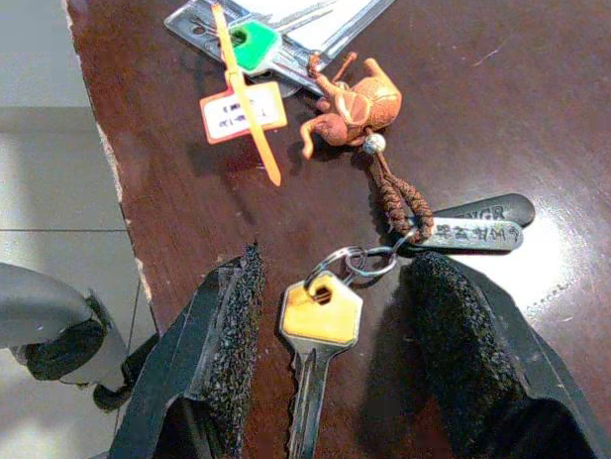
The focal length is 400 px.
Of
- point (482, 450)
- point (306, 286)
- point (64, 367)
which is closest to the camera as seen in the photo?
point (482, 450)

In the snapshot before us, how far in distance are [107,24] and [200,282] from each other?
11.8cm

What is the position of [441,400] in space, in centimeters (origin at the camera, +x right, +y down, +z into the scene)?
(3.0, 3.7, 8.8)

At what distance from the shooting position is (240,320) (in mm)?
85

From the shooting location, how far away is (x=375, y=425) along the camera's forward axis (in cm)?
10.0

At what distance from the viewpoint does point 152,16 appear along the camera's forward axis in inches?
6.37

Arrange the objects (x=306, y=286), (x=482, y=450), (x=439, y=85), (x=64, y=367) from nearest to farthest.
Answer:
(x=482, y=450)
(x=306, y=286)
(x=439, y=85)
(x=64, y=367)

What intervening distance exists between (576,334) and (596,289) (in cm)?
1.5

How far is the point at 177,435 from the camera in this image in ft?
0.219

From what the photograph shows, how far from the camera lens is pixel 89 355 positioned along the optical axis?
1.636 feet

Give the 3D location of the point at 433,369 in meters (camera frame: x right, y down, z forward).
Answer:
(0.030, 0.032, 0.094)

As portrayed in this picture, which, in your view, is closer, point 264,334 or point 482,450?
point 482,450

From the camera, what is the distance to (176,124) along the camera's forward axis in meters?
0.138

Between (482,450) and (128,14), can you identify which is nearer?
(482,450)

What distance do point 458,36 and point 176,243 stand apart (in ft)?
0.414

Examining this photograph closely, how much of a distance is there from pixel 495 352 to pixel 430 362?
2.6cm

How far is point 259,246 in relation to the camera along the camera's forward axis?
11.7 cm

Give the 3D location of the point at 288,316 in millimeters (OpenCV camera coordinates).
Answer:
(-4, 23, 105)

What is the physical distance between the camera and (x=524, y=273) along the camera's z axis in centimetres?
11.3

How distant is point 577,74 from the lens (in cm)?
14.2

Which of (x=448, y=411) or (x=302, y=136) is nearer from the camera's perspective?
(x=448, y=411)

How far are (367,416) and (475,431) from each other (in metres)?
0.032

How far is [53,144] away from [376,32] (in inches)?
37.82
